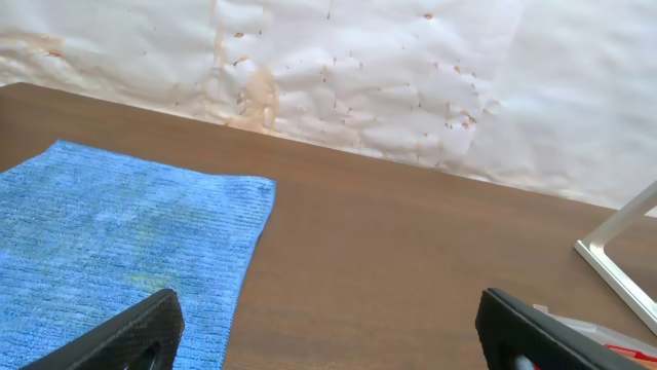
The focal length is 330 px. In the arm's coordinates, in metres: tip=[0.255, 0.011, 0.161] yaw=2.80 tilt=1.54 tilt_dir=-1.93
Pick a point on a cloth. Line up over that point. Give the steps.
Cloth: at (124, 226)
Spot straight below the gripper: below the image
Gap right in the image: about -0.182 m
Gap up in the image: about 0.194 m
Image right, in the arm's axes = (cos(yaw), sin(yaw)) = (cos(2.80), sin(2.80)) = (-0.942, 0.335)
Image up, in the arm's axes = (-sin(yaw), cos(yaw)) = (-0.335, -0.942)
Move = gap right * image right + gap up * image up = -0.182 * (-0.942, 0.335) + 0.194 * (-0.335, -0.942) = (0.106, -0.244) m
New position = tip + move = (0.255, 0.011) + (0.106, -0.244) = (0.361, -0.233) m
Distance to move = sqrt(0.106^2 + (-0.244)^2) = 0.266 m
Lined up before the move (within 0.02 m)? 0.266 >= 0.02, so no
